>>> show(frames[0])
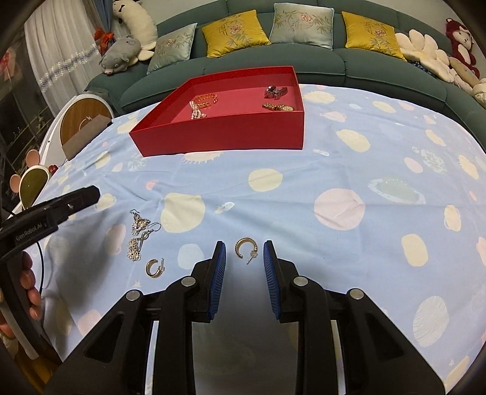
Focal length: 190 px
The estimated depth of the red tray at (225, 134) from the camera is 209 millimetres.
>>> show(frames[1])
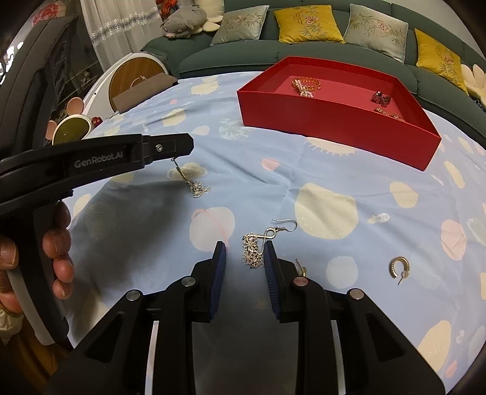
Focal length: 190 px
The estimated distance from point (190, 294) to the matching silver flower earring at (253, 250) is 67 millimetres.
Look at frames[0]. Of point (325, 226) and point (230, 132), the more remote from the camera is point (230, 132).
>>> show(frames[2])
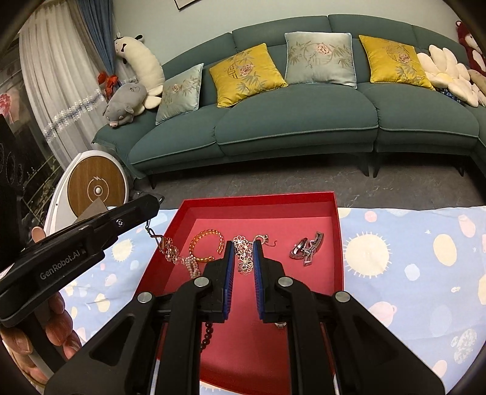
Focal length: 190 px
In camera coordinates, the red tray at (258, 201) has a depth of 268 millimetres.
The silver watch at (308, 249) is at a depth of 218 millimetres.
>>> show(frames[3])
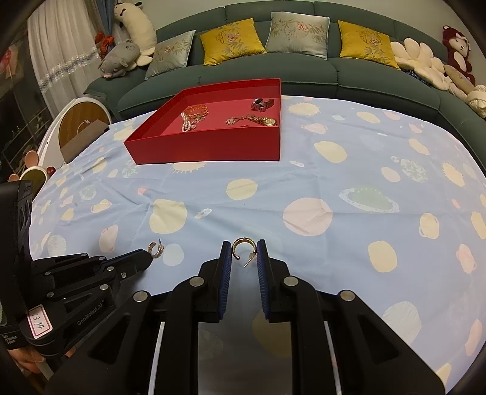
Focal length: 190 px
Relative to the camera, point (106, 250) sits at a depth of 177 millimetres.
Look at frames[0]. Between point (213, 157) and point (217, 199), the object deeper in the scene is point (213, 157).
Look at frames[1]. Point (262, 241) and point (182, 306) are 82 millimetres apart.
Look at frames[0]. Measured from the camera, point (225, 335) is 103 millimetres away.
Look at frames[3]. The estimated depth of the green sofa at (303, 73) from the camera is 703 millimetres.
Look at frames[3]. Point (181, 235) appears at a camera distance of 178 millimetres.
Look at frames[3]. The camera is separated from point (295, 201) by 184 millimetres.
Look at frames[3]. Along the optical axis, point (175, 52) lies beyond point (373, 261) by 886 millimetres.
